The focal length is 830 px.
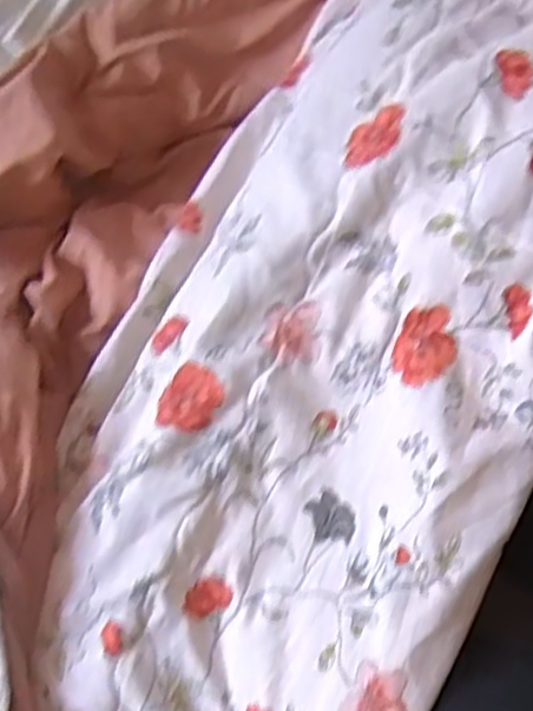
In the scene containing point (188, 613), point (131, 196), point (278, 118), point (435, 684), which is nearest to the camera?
point (435, 684)

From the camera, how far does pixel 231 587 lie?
629 millimetres

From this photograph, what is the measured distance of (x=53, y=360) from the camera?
758mm

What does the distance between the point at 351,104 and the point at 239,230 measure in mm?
132

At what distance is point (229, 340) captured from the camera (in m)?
0.66

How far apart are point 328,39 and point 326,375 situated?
0.32m

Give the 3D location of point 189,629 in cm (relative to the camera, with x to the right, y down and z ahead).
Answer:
(-5.9, 20.8, 62.2)

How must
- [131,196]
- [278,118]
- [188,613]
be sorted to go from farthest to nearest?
[131,196] > [278,118] > [188,613]

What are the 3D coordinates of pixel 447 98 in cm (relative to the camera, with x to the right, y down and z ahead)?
(13.7, -18.9, 64.3)

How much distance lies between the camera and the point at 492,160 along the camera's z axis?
0.61m

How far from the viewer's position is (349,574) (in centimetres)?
59.2

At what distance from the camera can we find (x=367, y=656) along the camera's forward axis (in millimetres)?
549

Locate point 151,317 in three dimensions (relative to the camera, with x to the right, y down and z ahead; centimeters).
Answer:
(-9.5, -2.9, 74.3)

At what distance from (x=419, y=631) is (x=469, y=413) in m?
0.16

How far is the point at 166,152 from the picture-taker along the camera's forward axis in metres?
0.83

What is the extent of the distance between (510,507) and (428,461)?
0.07m

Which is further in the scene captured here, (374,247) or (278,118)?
(278,118)

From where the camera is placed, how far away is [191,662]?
0.61 m

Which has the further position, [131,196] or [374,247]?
[131,196]

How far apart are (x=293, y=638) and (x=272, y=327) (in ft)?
0.78

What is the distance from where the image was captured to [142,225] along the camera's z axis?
0.80 m

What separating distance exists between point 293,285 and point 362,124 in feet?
0.45

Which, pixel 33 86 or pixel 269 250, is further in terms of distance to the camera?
pixel 33 86
